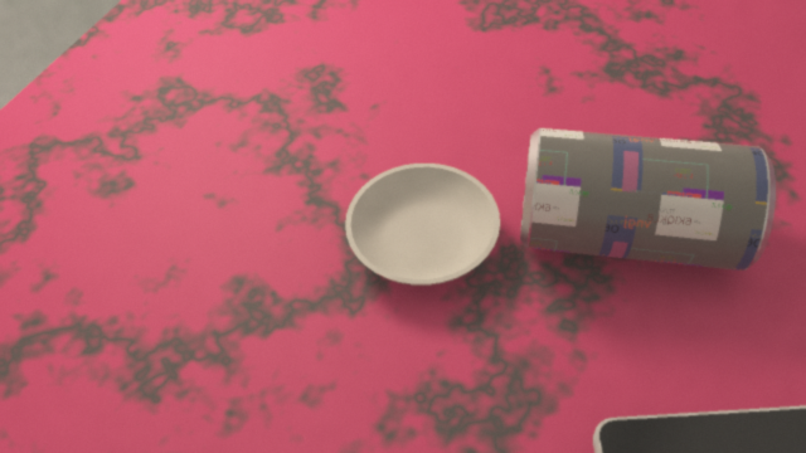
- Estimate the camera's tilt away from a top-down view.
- 38 degrees.
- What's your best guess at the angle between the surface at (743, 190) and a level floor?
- 26 degrees.
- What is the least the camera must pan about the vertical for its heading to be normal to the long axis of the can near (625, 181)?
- 10 degrees.
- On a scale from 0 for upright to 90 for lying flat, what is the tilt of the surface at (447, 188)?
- 45 degrees.
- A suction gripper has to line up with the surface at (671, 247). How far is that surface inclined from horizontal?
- 87 degrees.
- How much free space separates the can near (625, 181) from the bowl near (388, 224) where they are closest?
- 0.5 in.
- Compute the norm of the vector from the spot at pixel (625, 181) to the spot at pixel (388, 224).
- 5.4 in.
